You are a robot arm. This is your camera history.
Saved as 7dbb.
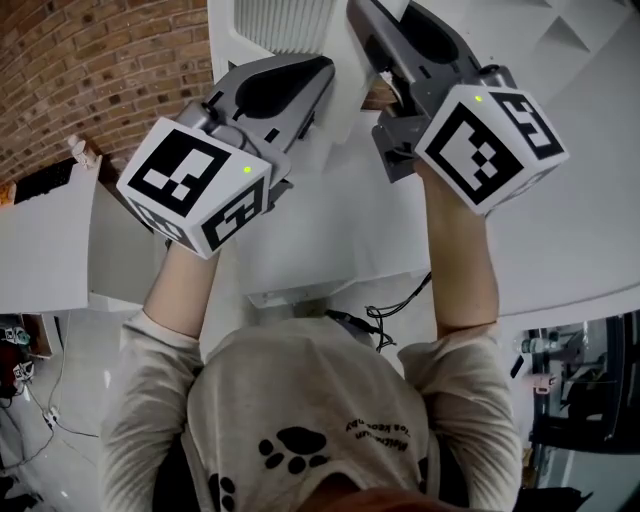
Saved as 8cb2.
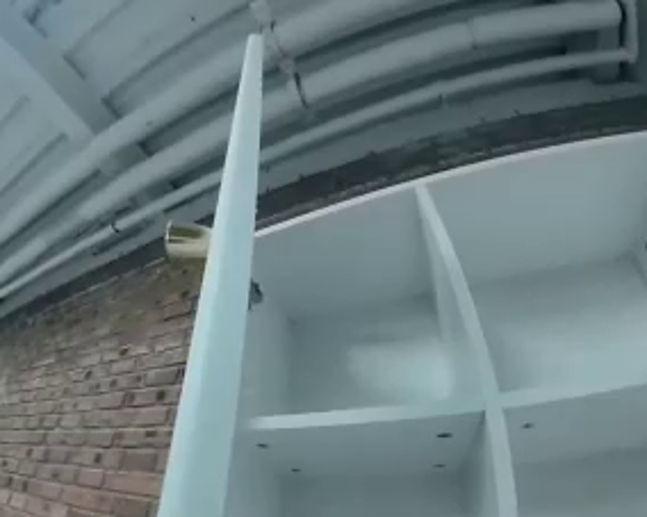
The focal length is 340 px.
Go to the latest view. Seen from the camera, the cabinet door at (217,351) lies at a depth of 9.9 cm.
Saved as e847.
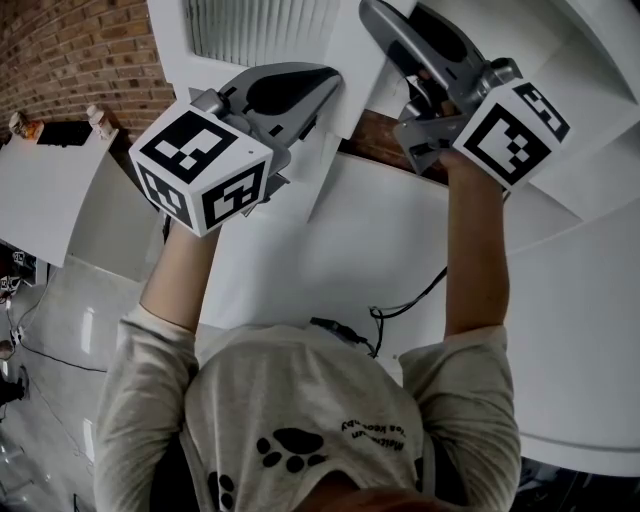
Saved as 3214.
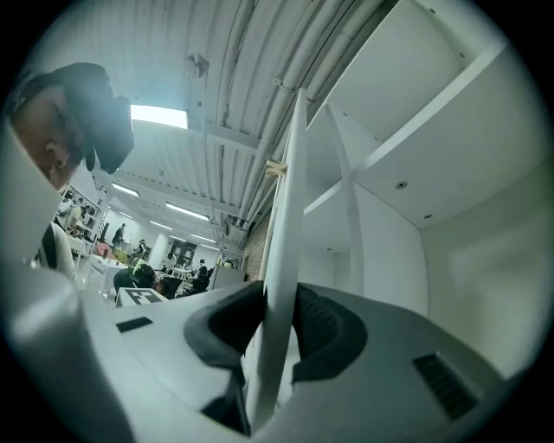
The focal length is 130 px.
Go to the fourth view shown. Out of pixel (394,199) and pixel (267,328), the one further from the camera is pixel (394,199).
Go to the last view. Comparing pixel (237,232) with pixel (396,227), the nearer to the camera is pixel (396,227).
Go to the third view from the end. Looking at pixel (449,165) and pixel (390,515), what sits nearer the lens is pixel (390,515).
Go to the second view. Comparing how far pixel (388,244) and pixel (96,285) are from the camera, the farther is pixel (96,285).
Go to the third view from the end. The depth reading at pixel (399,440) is 33.8 cm.
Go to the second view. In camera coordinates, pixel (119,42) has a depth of 112.8 cm.
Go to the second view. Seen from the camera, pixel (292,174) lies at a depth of 125.0 cm.
